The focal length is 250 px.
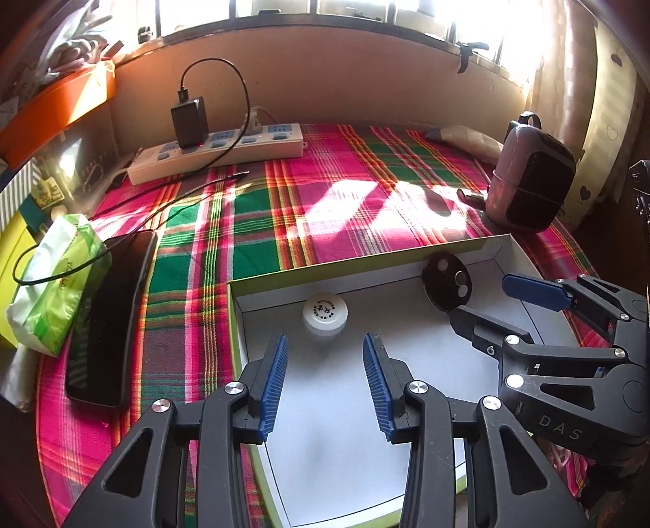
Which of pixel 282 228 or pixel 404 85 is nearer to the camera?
pixel 282 228

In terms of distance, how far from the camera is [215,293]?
6.74 inches

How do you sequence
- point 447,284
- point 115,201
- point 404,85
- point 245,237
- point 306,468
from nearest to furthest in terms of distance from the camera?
point 306,468
point 447,284
point 245,237
point 115,201
point 404,85

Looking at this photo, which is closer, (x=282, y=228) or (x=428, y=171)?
(x=282, y=228)

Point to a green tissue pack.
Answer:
(50, 307)

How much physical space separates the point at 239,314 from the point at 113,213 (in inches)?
9.93

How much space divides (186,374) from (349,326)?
0.369 ft

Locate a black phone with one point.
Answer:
(110, 321)

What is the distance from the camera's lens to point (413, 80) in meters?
0.353

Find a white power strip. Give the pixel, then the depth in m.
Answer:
(271,150), 0.284 m

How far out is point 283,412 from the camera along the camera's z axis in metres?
0.126

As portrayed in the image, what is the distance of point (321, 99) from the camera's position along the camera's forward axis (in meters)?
0.376

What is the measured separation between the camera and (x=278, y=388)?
0.305 feet

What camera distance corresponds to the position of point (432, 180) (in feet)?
0.979

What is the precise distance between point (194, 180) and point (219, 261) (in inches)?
5.97

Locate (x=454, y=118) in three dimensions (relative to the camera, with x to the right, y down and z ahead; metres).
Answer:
(0.287, -0.349, 0.418)

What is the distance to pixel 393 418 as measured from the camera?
0.069 m

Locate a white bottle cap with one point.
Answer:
(325, 314)

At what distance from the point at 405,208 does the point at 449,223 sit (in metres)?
0.051

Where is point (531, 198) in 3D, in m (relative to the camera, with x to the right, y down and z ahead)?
(0.234, -0.088, 0.201)

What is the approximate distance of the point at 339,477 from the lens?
105 mm
